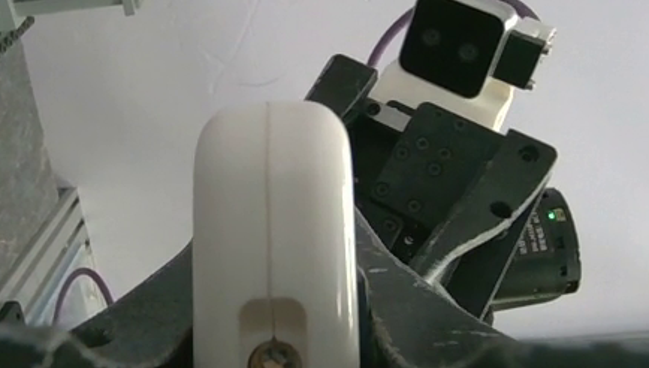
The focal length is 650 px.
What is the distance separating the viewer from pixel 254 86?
2.375ft

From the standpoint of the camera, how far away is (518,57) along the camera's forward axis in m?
0.282

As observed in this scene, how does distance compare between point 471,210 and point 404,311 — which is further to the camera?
point 471,210

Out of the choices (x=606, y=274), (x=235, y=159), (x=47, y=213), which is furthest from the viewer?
(x=606, y=274)

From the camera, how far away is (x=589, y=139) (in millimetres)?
776

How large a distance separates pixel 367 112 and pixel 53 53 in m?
0.527

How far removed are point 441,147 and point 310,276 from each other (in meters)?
0.220

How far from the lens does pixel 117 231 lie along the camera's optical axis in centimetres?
79.4

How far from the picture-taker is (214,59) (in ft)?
2.323

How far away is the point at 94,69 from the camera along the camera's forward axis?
0.702 meters

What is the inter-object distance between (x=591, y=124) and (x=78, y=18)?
0.599 meters

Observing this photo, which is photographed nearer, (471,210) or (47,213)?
(471,210)

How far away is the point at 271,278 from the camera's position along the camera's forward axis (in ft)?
0.200

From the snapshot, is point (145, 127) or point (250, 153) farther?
point (145, 127)

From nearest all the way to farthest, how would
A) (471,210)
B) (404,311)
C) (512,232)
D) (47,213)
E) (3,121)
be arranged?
(404,311), (471,210), (512,232), (3,121), (47,213)

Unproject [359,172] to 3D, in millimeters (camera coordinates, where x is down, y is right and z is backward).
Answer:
(-5, 15, -281)

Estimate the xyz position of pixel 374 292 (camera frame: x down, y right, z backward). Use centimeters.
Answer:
(1.6, 0.7, -9.6)

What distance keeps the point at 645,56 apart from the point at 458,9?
54.9 cm

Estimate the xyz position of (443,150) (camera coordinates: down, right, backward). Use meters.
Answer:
(-0.015, 0.050, -0.274)

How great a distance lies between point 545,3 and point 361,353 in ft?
2.325

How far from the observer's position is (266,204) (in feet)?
0.204

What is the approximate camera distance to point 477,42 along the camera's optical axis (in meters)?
0.285

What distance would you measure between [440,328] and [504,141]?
190 millimetres
